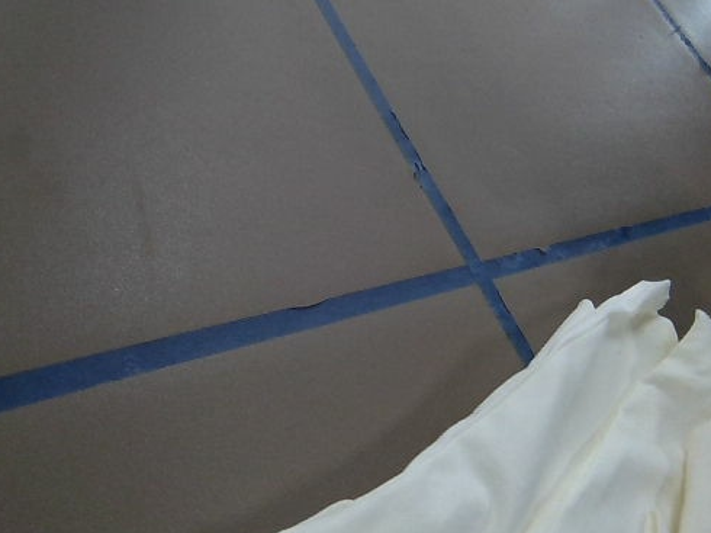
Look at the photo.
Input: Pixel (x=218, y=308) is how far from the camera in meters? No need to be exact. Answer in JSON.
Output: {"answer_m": 0.23}
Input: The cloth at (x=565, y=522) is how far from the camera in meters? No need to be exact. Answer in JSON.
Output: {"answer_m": 0.23}
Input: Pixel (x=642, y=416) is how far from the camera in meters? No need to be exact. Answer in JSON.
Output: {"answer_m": 0.28}
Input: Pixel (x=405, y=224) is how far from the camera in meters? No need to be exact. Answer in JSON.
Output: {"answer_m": 0.30}
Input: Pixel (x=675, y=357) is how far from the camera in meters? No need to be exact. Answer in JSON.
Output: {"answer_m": 0.30}
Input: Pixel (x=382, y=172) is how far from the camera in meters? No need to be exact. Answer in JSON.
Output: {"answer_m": 0.32}
